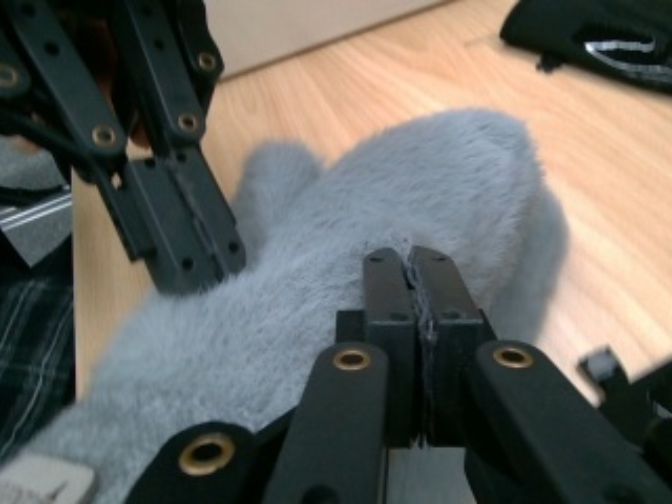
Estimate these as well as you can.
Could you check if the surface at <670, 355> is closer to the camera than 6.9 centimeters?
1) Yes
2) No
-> 2
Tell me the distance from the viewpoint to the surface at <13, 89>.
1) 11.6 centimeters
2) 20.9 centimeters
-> 1
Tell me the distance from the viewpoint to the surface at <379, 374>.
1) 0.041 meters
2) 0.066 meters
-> 2
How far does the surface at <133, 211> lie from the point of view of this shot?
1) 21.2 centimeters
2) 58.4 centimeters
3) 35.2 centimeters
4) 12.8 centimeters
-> 4
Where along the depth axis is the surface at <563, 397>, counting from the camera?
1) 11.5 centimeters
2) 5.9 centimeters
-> 2
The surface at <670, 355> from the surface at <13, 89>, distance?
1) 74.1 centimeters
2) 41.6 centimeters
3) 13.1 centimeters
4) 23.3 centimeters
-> 4
